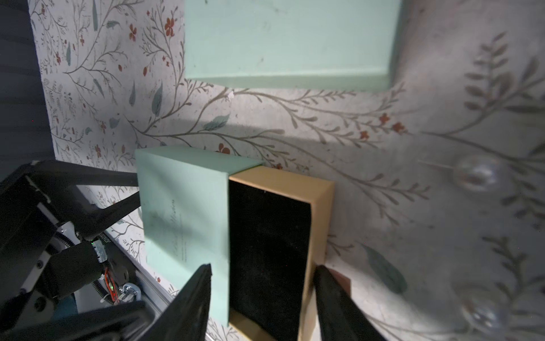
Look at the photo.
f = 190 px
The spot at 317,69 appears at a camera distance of 6.3 cm.
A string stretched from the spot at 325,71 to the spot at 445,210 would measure 7.4 cm.
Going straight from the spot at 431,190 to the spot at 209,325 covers 10.8 cm.
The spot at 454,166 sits 7.5 cm from the camera.
